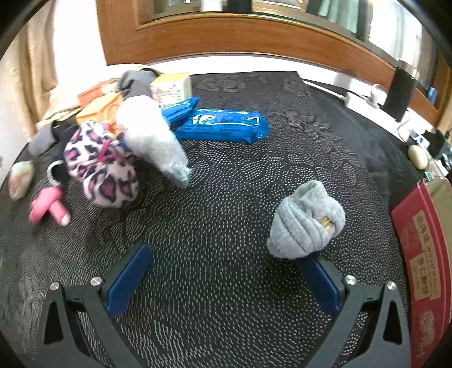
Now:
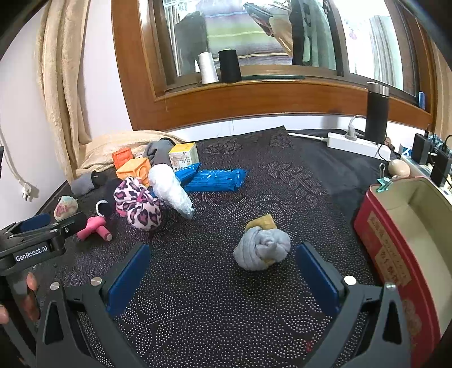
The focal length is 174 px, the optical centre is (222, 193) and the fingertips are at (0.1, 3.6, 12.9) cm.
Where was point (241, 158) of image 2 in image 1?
[249, 99]
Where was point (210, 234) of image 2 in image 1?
[222, 215]
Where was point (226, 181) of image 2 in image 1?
[241, 128]
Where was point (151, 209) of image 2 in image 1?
[122, 172]
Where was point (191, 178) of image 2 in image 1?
[184, 119]
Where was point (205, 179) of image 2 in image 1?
[207, 122]
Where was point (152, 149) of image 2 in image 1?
[128, 80]
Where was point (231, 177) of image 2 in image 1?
[247, 123]
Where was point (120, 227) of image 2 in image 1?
[79, 202]
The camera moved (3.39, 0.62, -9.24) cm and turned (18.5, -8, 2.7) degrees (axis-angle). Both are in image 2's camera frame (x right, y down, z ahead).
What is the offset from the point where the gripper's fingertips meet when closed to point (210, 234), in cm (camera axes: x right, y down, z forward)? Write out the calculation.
Same point in image 1: (222, 215)
Lens distortion: small
Without the rotation = (222, 215) rotated by (-18.5, 8, -2.7) degrees = (251, 277)
Parallax in y = 277 - 234 = 43 px
Pixels from centre = 277 - 193 = 84 px
Depth = (focal length × move down - pixels from centre × move ahead) / parallax = (174 × 0.62 - 84 × (-9.24)) / 43 = (107.88 - (-776.16)) / 43 = 884.04 / 43 = 20.6 cm
Right of the camera = (x - centre x) × depth / focal length = (210 - 222) × 20.6 / 174 = -1.4 cm
Down from the camera = (y - centre y) × depth / focal length = (234 - 193) × 20.6 / 174 = 4.9 cm
Offset = (right, down, depth) - fingertips = (-1.4, 4.9, 20.6) - (0.1, 3.6, 12.9) = (-1.5, 1.3, 7.7) cm
Would closing now pinch that exact spot? no
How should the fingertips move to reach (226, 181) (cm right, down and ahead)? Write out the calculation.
Same point in image 1: (241, 128)
Lens distortion: small
Without the rotation = (241, 128) rotated by (-18.5, 8, -2.7) degrees = (263, 185)
Parallax in x = 263 - 226 = 37 px
Pixels from centre = 263 - 222 = 41 px
Depth = (focal length × move right - pixels from centre × move ahead) / parallax = (174 × 3.39 - 41 × (-9.24)) / 37 = (589.86 - (-378.84)) / 37 = 968.7 / 37 = 26.2 cm
Right of the camera = (x - centre x) × depth / focal length = (226 - 222) × 26.2 / 174 = 0.6 cm
Down from the camera = (y - centre y) × depth / focal length = (181 - 193) × 26.2 / 174 = -1.8 cm
Offset = (right, down, depth) - fingertips = (0.6, -1.8, 26.2) - (0.1, 3.6, 12.9) = (0.5, -5.4, 13.3) cm
Would closing now pinch that exact spot? no
